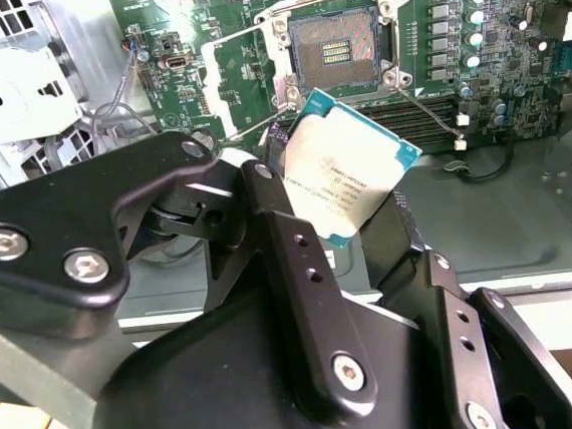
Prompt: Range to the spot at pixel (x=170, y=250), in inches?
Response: Approx. 10.9 inches

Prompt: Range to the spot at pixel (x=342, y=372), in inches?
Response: Approx. 2.5 inches

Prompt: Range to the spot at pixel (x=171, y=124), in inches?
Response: Approx. 12.2 inches

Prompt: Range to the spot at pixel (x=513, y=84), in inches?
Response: Approx. 11.0 inches

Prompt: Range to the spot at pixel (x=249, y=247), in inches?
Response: Approx. 3.7 inches

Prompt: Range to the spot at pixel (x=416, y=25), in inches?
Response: Approx. 10.2 inches

